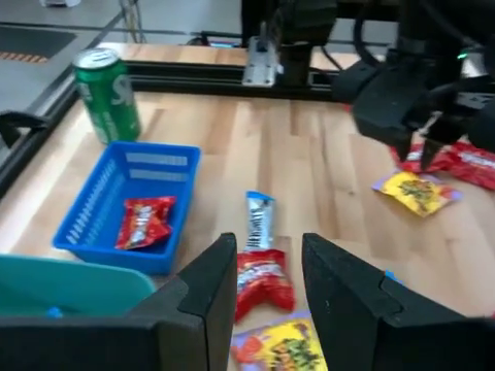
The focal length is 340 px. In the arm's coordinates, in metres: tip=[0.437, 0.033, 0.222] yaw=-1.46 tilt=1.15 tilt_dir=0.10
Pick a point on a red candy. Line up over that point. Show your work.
Red candy: at (262, 283)
Spot straight below the gripper: below the image
Error right in the image ≈ 0.011 m
Error up in the image ≈ 0.098 m
Image right, in the arm's axes = (cos(yaw), sin(yaw)) = (cos(-1.46), sin(-1.46)) = (0.111, -0.994)
Image up, in the arm's axes = (-sin(yaw), cos(yaw)) = (0.994, 0.111)
Move = error right × image right + error up × image up = 0.011 × (0.111, -0.994) + 0.098 × (0.994, 0.111) = (0.099, 0.000) m
New position = tip + move = (0.437, 0.033) + (0.099, 0.000) = (0.536, 0.033) m
Distance to move = √(0.099² + 0.000²) = 0.099 m
Already lined up (within 0.02 m)? 0.099 ≥ 0.02, so no
